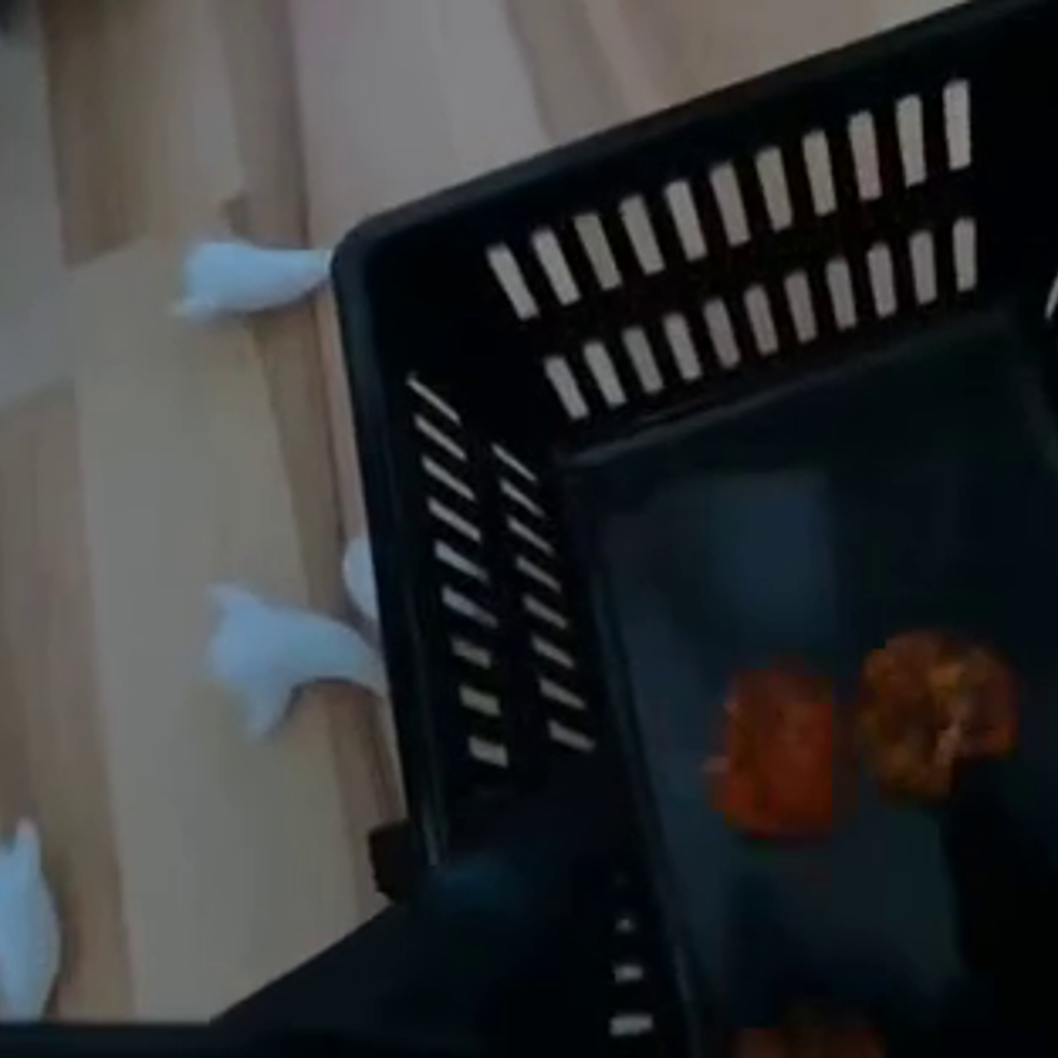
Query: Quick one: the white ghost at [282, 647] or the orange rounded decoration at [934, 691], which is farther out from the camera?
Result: the white ghost
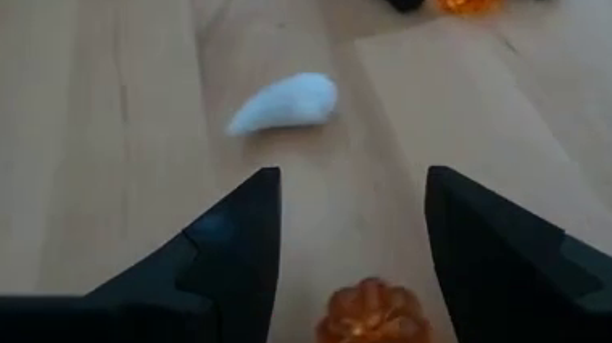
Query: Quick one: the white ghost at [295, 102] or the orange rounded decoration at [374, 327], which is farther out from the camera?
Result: the white ghost
